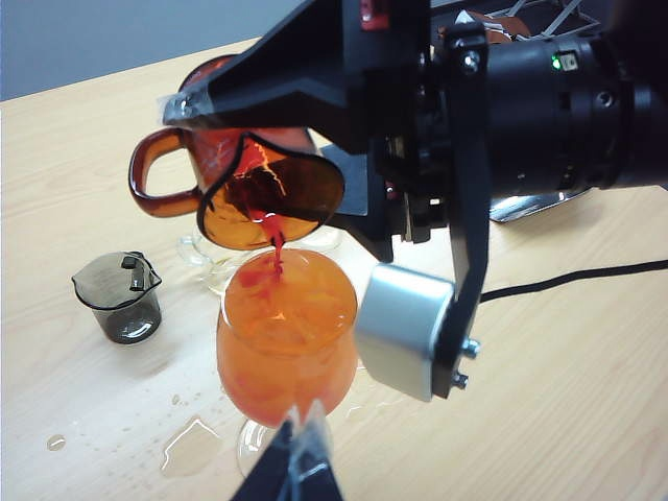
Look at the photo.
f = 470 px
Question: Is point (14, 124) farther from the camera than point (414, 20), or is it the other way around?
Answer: point (14, 124)

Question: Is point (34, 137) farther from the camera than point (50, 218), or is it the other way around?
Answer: point (34, 137)

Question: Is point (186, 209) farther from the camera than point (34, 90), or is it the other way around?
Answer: point (34, 90)

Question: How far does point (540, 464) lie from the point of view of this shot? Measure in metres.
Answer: 0.386 m

